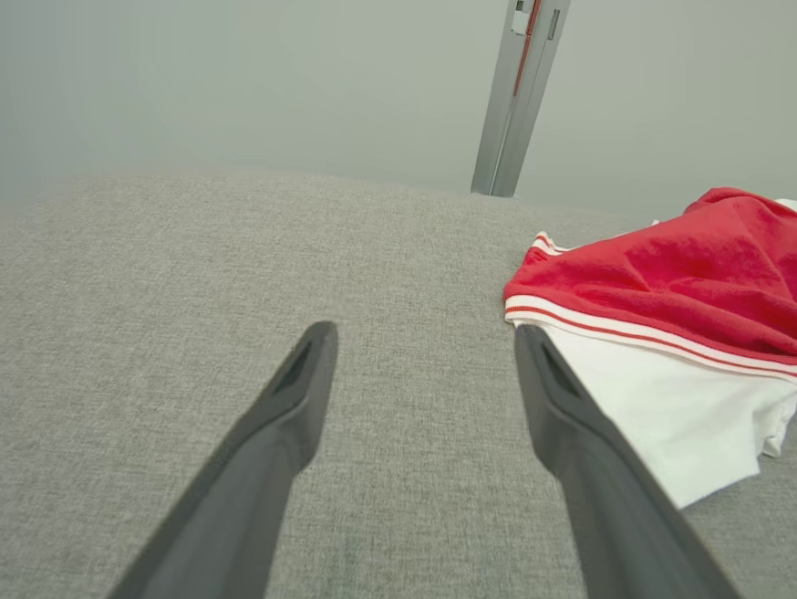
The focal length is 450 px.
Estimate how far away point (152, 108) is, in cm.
64.2
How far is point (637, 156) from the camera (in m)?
0.674
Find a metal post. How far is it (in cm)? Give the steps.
Pixel: (517, 92)
Edge pixels: (492, 89), (541, 101)
Span in the image = √((541 - 492)² + (101 - 89)²) = 50 px
Physical span ≈ 7.3 cm
Distance = focal length × physical span / span in the image = 450 × 7.3 / 50 = 65.7 cm
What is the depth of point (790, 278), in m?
0.281
